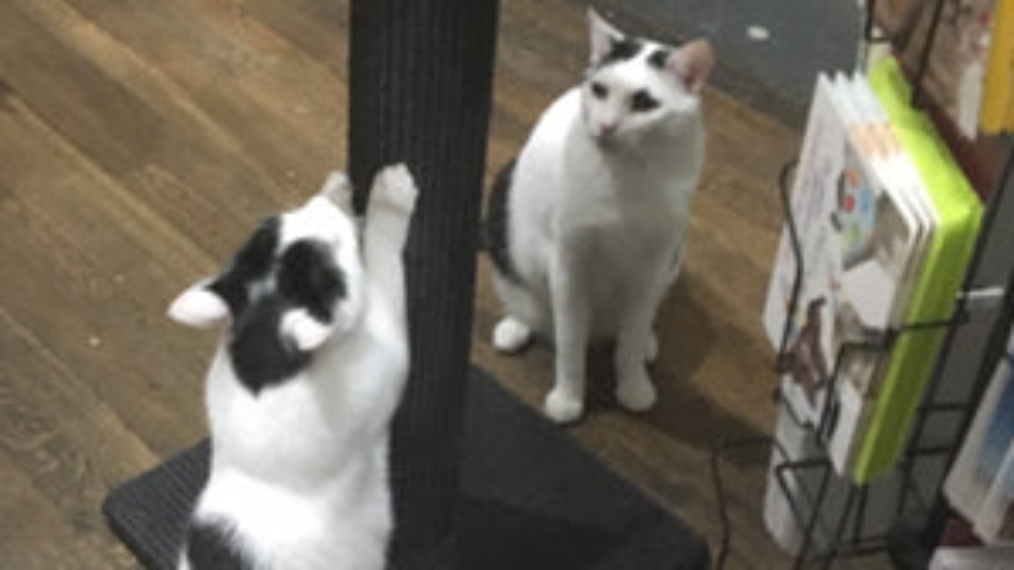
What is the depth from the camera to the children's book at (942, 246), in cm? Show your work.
Edges: (884, 51), (876, 478)
Real span across the line of sight ≈ 26.4 cm
Span in the image = √((884 − 876)² + (478 − 51)²) = 427 px
Focal length ≈ 1610 px
Depth = focal length × real span ÷ span in the image = 1610 × 26.4 ÷ 427 = 99.5 cm
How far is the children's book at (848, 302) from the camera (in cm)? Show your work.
Edges: (866, 81), (798, 419)
Real span across the line of sight ≈ 22.5 cm
Span in the image = √((866 − 798)² + (419 − 81)²) = 345 px
Depth = focal length × real span ÷ span in the image = 1610 × 22.5 ÷ 345 = 105.0 cm
